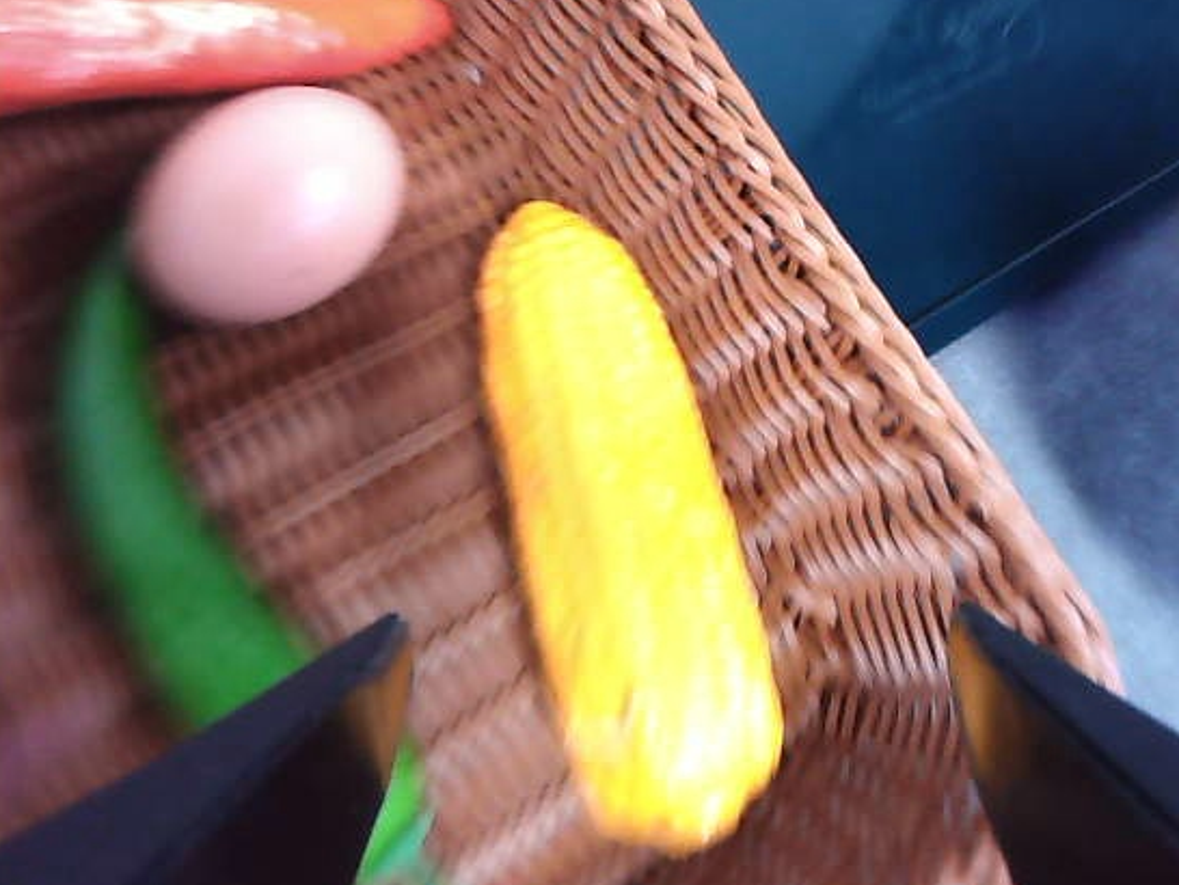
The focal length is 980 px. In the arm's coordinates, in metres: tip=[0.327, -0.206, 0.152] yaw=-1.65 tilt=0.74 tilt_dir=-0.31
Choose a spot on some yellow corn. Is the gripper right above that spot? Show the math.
Yellow corn: at (625, 594)
Spot straight below the gripper: (612, 682)
Gap right in the picture ~ 0.002 m
Gap up in the picture ~ 0.017 m
Picture right, in the arm's axes = (cos(yaw), sin(yaw)) = (cos(-1.65), sin(-1.65)) = (-0.079, -0.997)
Picture up, in the arm's axes = (-sin(yaw), cos(yaw)) = (0.997, -0.079)
Move = gap right * picture right + gap up * picture up = 0.002 * (-0.079, -0.997) + 0.017 * (0.997, -0.079) = (0.017, -0.003) m
Target = tip + move = (0.327, -0.206) + (0.017, -0.003) = (0.344, -0.209) m
Length of the move = sqrt(0.017**2 + (-0.003)**2) = 0.017 m
Lined up (within 0.02 m)? 0.017 < 0.02, so yes
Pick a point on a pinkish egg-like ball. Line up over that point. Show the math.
Pinkish egg-like ball: at (270, 201)
Spot straight below the gripper: (612, 682)
Gap right in the picture ~ -0.075 m
Gap up in the picture ~ 0.098 m
Picture right, in the arm's axes = (cos(yaw), sin(yaw)) = (cos(-1.65), sin(-1.65)) = (-0.079, -0.997)
Picture up, in the arm's axes = (-sin(yaw), cos(yaw)) = (0.997, -0.079)
Move = gap right * picture right + gap up * picture up = -0.075 * (-0.079, -0.997) + 0.098 * (0.997, -0.079) = (0.104, 0.067) m
Target = tip + move = (0.327, -0.206) + (0.104, 0.067) = (0.431, -0.139) m
Length of the move = sqrt(0.104**2 + 0.067**2) = 0.124 m
Lined up to begin with (within 0.02 m)? 0.124 >= 0.02, so no
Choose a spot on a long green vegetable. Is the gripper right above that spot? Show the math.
Long green vegetable: at (158, 553)
Spot straight below the gripper: (612, 682)
Gap right in the picture ~ -0.087 m
Gap up in the picture ~ 0.024 m
Picture right, in the arm's axes = (cos(yaw), sin(yaw)) = (cos(-1.65), sin(-1.65)) = (-0.079, -0.997)
Picture up, in the arm's axes = (-sin(yaw), cos(yaw)) = (0.997, -0.079)
Move = gap right * picture right + gap up * picture up = -0.087 * (-0.079, -0.997) + 0.024 * (0.997, -0.079) = (0.031, 0.085) m
Target = tip + move = (0.327, -0.206) + (0.031, 0.085) = (0.358, -0.121) m
Length of the move = sqrt(0.031**2 + 0.085**2) = 0.090 m
Lined up (within 0.02 m)? 0.090 >= 0.02, so no
